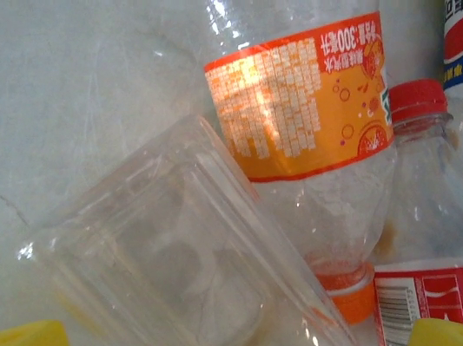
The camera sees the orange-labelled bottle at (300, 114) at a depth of 10.0 cm.
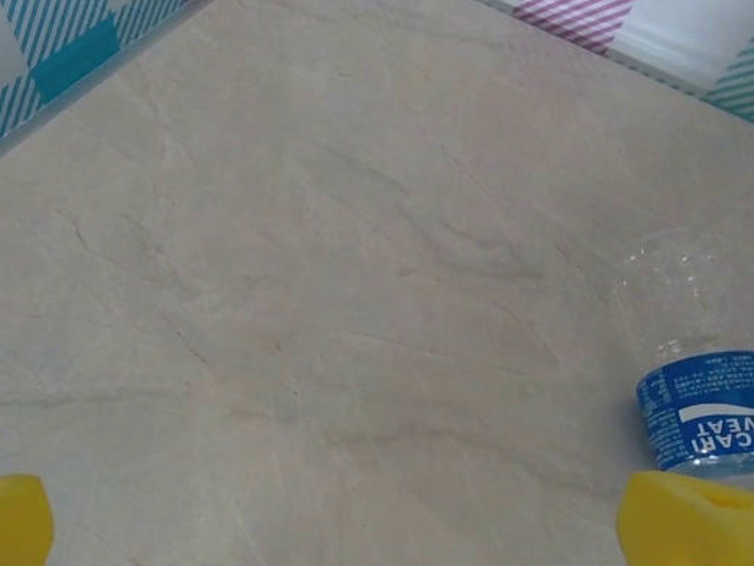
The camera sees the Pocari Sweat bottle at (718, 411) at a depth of 24.8 cm.
